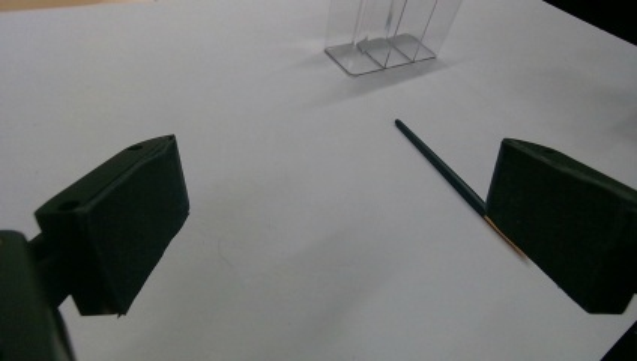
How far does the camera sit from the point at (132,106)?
26.2 cm
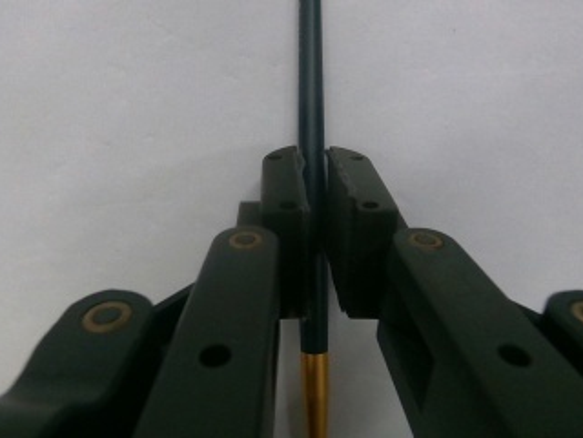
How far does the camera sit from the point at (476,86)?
11.0 cm
